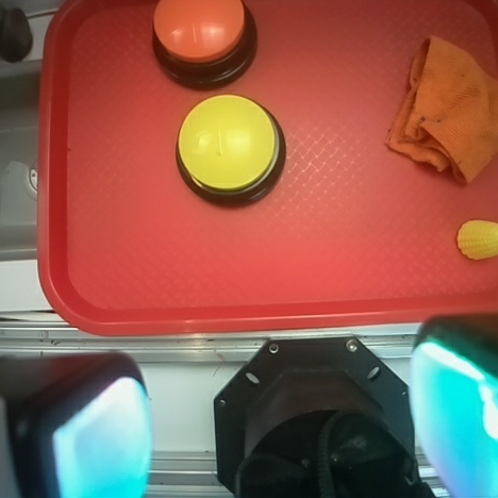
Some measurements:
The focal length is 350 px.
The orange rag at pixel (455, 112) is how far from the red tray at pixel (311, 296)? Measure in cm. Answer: Straight line: 18.2 centimetres.
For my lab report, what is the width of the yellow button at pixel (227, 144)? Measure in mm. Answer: Probably around 80 millimetres.
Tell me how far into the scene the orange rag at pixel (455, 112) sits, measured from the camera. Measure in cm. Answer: Roughly 26.2 centimetres from the viewpoint.
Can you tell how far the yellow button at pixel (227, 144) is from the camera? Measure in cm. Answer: Somewhere near 25.3 centimetres.
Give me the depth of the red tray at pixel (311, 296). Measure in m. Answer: I'd estimate 0.287 metres.
